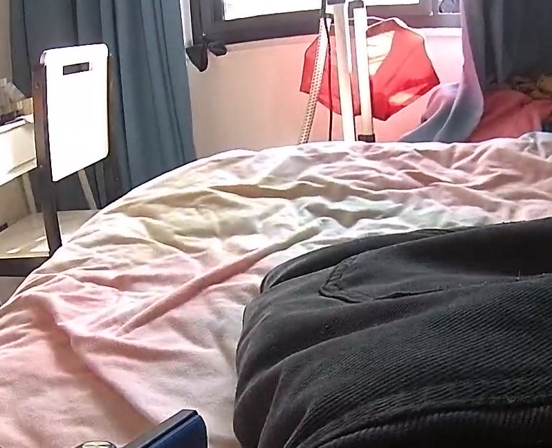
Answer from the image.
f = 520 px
Measured point to point, the bed at pixel [105, 323] and pixel [455, 27] are 174.4 cm apart.
The range from the camera to pixel [173, 316] is 36.6 cm.
The camera sees pixel [168, 261] at a depth of 48.6 cm.
Comparing how far pixel [342, 238] and the bed at pixel [105, 323] are from the camera, the nearer is the bed at pixel [105, 323].
From where the picture was taken, pixel [548, 24] is about 152.4 cm away.
The segment joining pixel [173, 316] and pixel [548, 24] has a length of 171.4 cm.
Measured in 3D, the distance from pixel [54, 336] to pixel [168, 261] is 15.3 cm.
Between pixel [54, 336] and pixel [455, 27], the lens is nearest to pixel [54, 336].
